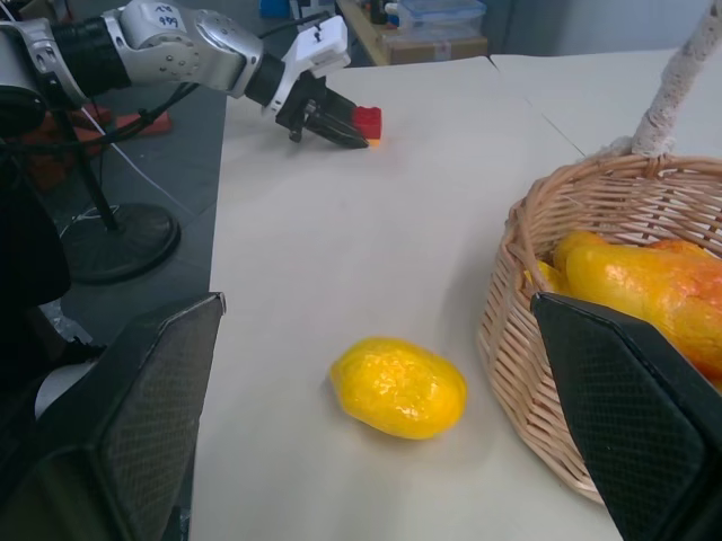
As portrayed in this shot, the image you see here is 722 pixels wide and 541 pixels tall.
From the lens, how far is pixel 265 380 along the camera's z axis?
289 mm

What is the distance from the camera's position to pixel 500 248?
0.251 m

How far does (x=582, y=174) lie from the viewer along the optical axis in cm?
28.5

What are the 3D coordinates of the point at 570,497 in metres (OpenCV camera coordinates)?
(0.113, 0.120, 0.231)

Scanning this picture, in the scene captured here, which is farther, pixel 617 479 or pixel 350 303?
pixel 350 303

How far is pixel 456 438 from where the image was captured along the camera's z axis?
257 millimetres

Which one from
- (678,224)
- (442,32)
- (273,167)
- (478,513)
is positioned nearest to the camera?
(478,513)

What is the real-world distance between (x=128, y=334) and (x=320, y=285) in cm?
27.9

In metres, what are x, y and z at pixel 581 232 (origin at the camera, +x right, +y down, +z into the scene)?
(0.159, -0.026, 0.309)

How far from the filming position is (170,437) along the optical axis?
0.237ft

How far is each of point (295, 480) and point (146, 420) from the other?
0.203 metres

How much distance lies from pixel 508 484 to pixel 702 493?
0.205 meters

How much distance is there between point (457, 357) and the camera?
0.294 meters

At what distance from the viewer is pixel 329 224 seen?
402 mm

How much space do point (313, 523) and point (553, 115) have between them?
52.4cm

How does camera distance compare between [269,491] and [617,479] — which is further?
[269,491]

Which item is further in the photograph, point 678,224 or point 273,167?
point 273,167

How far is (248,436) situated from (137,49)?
0.306 meters

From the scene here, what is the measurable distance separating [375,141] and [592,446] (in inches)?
17.98

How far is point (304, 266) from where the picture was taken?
1.202 ft

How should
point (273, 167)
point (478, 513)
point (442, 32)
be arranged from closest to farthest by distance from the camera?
point (478, 513)
point (273, 167)
point (442, 32)

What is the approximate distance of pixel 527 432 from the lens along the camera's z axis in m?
0.249

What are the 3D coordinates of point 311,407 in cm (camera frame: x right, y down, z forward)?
(-2.6, 8.5, 27.4)
